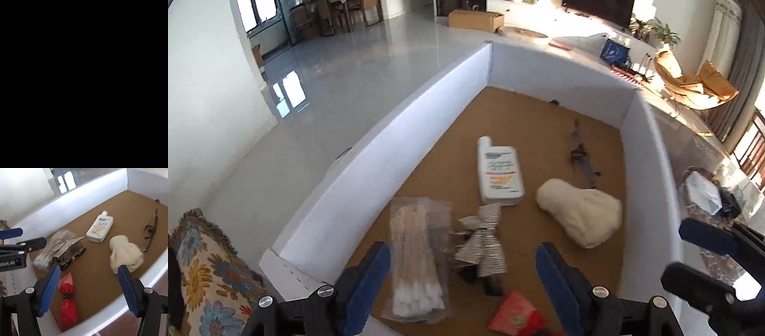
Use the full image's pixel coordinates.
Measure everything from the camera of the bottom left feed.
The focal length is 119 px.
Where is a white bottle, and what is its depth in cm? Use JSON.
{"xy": [100, 227], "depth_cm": 27.8}
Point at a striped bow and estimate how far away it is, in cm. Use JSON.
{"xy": [70, 250], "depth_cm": 25.0}
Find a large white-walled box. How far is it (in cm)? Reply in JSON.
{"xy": [78, 194], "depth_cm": 32.5}
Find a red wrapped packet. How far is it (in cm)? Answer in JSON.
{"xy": [67, 306], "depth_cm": 18.5}
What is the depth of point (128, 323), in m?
0.15
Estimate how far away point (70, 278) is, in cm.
21.8
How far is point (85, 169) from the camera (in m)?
2.66
